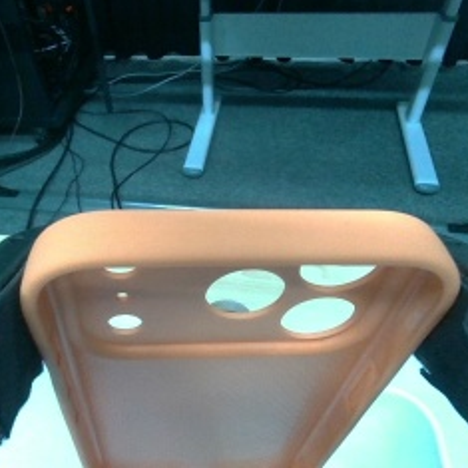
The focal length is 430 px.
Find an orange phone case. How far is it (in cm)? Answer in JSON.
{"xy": [206, 383], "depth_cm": 9.5}
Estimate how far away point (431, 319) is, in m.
0.075
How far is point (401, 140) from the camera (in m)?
1.569
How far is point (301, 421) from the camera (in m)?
0.114
